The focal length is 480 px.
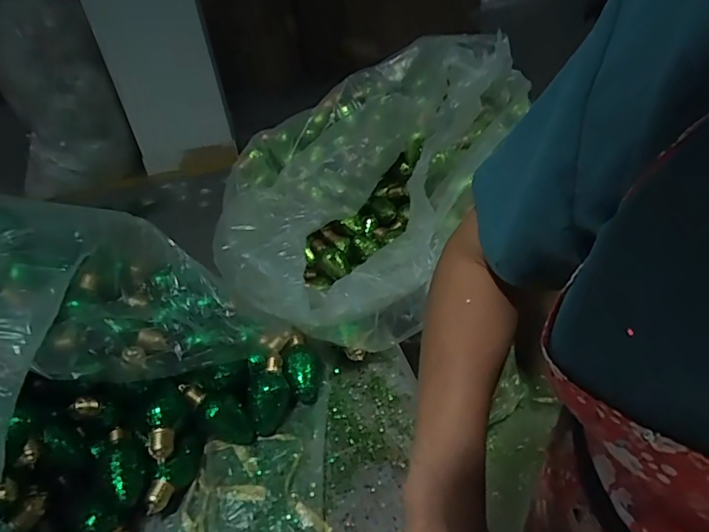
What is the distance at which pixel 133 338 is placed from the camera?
53.0 centimetres

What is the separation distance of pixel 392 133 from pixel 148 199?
75.52 inches

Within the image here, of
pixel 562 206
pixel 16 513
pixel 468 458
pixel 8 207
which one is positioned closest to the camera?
pixel 562 206

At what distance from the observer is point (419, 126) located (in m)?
0.863

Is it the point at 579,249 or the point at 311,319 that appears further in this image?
the point at 311,319

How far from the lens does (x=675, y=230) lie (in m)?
0.198

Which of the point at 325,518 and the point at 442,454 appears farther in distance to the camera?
the point at 325,518

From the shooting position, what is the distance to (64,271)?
42.8cm

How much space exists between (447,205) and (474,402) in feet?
1.353

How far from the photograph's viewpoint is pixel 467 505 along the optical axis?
29.7 cm

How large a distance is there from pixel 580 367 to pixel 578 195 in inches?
3.80

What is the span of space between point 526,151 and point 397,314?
1.138 feet

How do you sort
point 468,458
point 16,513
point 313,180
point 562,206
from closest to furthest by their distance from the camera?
point 562,206, point 468,458, point 16,513, point 313,180

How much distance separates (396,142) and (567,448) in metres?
0.608

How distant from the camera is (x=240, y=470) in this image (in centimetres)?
55.6

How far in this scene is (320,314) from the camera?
53.2 centimetres

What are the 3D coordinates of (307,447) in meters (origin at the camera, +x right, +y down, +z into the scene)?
(-0.055, 0.214, 0.568)

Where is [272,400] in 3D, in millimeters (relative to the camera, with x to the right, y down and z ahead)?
(-100, 163, 584)

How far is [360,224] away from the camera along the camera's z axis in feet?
2.966

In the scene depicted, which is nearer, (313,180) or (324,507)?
(324,507)

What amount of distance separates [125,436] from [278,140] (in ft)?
1.987

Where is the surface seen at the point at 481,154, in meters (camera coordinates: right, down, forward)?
(0.197, -0.173, 0.744)

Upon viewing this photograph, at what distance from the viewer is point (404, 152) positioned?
0.874 meters
